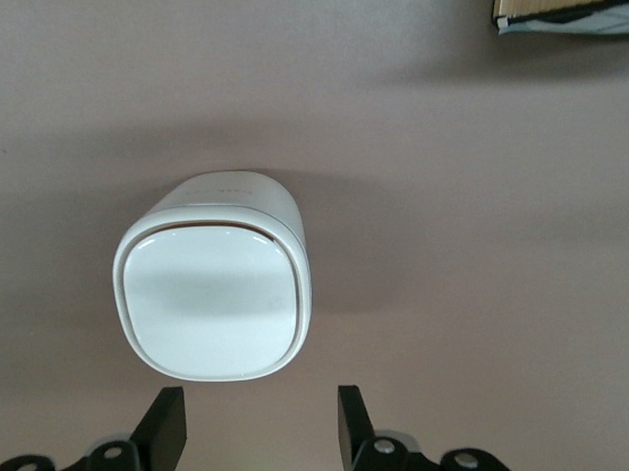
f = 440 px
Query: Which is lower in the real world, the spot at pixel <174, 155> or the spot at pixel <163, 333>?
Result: spot at pixel <174, 155>
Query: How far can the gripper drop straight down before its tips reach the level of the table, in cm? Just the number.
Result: 27.1
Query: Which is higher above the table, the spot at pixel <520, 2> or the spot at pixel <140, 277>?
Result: spot at pixel <140, 277>
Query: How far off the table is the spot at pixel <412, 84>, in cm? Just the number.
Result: 0.0
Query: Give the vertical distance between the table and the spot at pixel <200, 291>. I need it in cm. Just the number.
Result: 13.7
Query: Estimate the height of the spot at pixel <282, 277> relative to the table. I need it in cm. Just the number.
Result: 13.4
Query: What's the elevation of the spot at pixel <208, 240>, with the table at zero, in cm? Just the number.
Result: 13.6
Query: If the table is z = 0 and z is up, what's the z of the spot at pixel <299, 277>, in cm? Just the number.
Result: 13.1
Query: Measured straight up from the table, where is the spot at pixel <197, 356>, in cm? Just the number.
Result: 13.8
